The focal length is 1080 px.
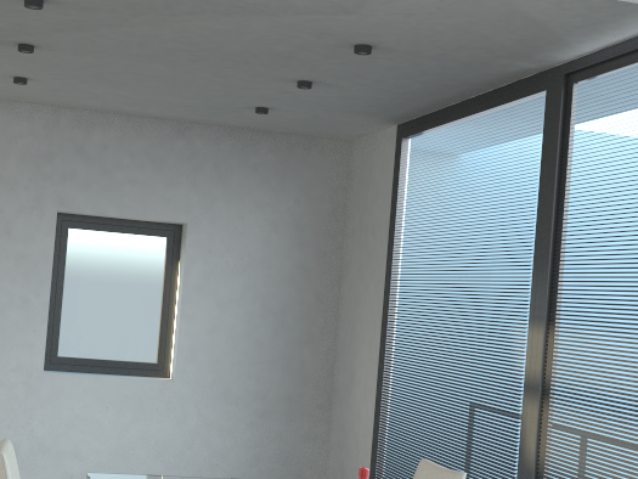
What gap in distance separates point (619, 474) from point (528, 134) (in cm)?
177

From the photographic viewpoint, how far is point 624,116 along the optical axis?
4581mm

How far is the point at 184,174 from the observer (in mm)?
7475

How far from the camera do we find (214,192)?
7535mm

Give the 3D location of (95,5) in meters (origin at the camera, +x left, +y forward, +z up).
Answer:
(0.95, 4.56, 0.99)

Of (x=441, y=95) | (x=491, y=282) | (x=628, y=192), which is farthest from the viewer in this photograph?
(x=441, y=95)

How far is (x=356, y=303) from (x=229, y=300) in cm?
90

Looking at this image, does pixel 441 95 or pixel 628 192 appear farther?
pixel 441 95

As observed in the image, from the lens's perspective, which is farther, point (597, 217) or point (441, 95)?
point (441, 95)

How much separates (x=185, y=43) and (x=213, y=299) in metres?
2.73

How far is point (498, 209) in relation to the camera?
5546 millimetres

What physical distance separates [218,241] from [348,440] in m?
1.64

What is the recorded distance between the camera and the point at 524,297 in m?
5.16

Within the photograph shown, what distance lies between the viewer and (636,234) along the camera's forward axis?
4409 millimetres

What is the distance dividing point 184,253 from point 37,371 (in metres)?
1.29

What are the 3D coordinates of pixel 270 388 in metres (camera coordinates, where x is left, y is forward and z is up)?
(0.35, 7.61, -1.06)

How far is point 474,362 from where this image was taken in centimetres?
560

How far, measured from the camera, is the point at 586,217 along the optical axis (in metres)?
4.72

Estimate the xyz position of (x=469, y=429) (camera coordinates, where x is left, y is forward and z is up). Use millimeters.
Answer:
(-775, 5608, -983)

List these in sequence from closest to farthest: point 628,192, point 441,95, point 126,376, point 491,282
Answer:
point 628,192, point 491,282, point 441,95, point 126,376

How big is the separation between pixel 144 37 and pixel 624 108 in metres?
2.18

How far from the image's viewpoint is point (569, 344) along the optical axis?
4.76m
